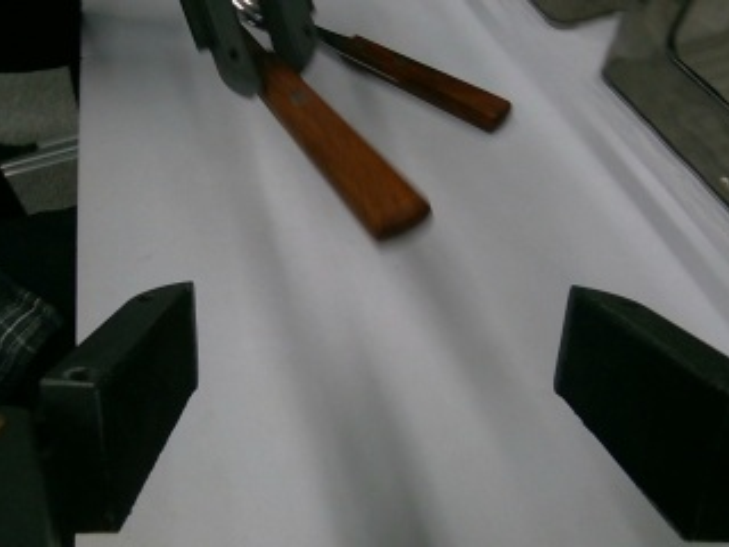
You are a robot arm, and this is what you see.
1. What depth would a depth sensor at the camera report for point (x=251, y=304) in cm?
19.2
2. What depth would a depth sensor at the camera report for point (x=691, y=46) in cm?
25.6
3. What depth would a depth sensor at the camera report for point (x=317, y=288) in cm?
19.4
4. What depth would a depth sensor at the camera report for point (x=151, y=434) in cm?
7.4
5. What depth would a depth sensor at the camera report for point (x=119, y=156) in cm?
24.2
